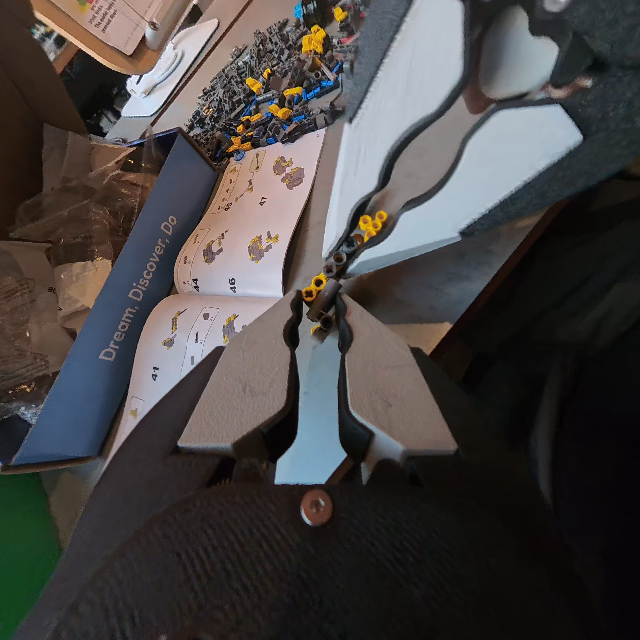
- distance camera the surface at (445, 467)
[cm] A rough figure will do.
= 6
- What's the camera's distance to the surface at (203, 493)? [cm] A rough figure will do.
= 5
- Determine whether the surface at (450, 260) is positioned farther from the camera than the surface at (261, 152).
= no
